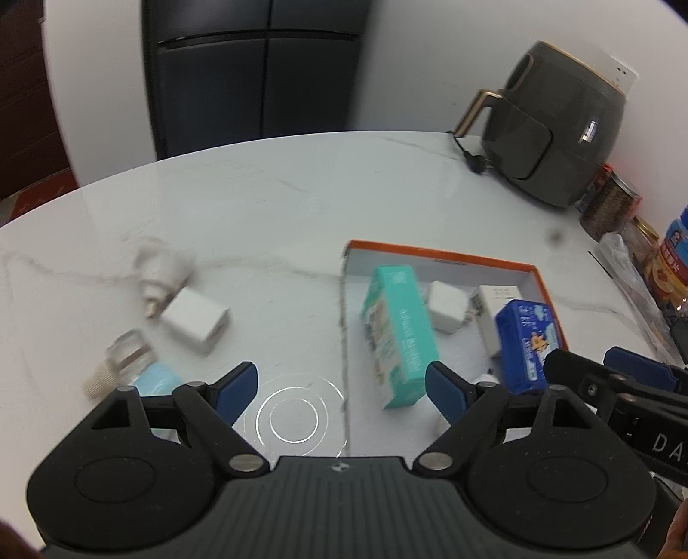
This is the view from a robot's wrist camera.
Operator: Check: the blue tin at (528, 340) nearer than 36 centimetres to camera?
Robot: yes
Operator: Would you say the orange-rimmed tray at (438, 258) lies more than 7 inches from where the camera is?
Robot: yes
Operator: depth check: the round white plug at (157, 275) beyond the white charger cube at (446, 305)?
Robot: no
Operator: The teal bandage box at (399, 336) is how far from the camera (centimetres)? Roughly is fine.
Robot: 22 centimetres
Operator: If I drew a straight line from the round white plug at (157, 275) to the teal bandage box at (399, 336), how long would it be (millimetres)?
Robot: 212 millimetres
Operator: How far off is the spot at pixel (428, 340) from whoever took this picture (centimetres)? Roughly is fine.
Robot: 22 centimetres
